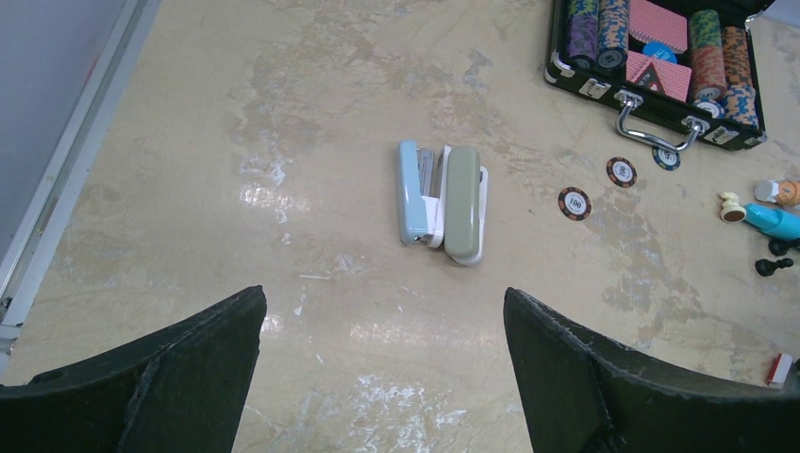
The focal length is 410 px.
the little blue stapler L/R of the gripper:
right
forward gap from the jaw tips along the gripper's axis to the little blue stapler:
179 mm
